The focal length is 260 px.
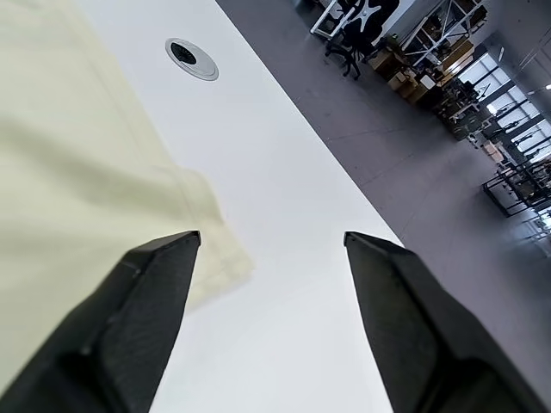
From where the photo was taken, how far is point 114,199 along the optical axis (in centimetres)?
16.1

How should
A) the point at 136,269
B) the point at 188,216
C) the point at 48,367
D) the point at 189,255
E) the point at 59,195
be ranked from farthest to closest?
the point at 188,216 > the point at 59,195 > the point at 189,255 > the point at 136,269 > the point at 48,367

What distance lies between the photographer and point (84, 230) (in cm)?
14.3

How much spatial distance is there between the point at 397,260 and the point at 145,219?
15.1 cm

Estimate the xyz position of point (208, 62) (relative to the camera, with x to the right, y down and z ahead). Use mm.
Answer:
(-78, -186, 307)

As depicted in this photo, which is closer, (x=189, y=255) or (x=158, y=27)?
(x=189, y=255)

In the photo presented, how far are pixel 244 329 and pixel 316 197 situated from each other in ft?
0.571

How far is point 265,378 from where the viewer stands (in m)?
0.161

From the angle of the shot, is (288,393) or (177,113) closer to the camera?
(288,393)

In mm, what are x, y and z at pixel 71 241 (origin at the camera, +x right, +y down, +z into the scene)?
(-106, 11, 136)

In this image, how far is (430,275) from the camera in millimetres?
66

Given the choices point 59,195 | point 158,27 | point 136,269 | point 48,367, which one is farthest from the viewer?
point 158,27

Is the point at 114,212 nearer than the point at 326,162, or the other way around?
the point at 114,212

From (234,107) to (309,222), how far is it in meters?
0.154

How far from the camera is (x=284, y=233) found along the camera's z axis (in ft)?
0.777

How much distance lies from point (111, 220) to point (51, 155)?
0.051m

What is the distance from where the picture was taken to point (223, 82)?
30.4cm

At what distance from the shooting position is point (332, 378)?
0.189 m

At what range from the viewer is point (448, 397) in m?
0.053

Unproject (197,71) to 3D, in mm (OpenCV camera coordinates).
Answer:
(-84, -161, 283)

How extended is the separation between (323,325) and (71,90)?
9.98 inches

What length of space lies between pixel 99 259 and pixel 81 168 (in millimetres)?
60

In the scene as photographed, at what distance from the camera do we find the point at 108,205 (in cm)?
15.8
